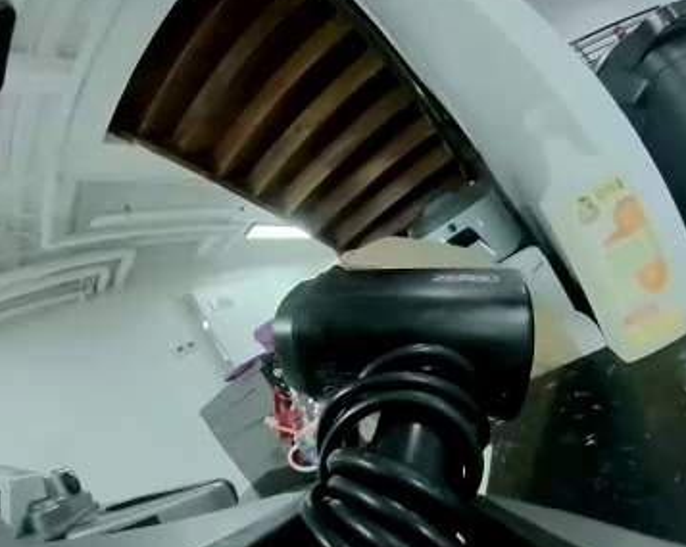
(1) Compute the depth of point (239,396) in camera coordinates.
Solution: About 0.894 m.
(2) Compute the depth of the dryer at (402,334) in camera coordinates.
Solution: About 0.114 m.
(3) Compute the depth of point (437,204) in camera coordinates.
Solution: About 1.412 m.
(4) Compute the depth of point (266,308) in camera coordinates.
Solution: About 3.417 m.
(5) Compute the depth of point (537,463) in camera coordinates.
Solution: About 0.193 m.
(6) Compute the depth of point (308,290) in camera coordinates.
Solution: About 0.138 m.
